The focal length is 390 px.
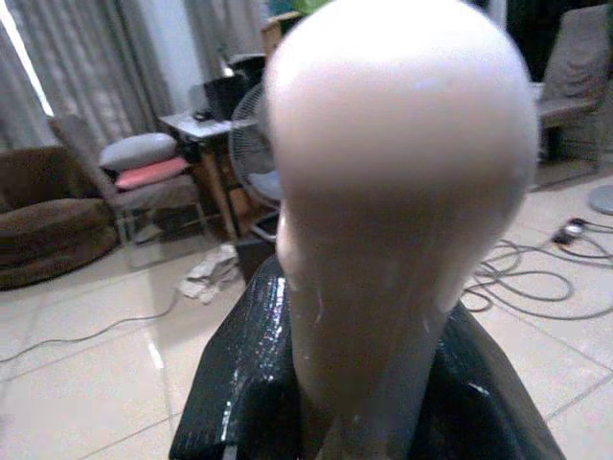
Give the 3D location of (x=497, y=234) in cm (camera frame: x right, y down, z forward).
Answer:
(3.0, 0.0, 6.3)

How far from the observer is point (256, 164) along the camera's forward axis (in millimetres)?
1196

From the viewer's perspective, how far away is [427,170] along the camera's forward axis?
51 mm

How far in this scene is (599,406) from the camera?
88.2 centimetres

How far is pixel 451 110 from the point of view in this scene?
52 mm

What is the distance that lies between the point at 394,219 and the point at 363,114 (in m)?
0.015

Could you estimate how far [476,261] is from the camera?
2.46 inches

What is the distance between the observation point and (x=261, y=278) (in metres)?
0.071

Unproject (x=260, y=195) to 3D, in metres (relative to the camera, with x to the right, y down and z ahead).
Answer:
(-0.157, -0.114, 1.225)

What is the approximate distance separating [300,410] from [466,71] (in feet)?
0.180

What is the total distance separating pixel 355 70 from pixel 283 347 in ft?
0.135

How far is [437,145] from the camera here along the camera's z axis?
0.170 ft

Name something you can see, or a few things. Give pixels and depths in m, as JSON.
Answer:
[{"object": "stick", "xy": [402, 173], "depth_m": 0.051}]

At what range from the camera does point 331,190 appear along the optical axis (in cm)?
5.4
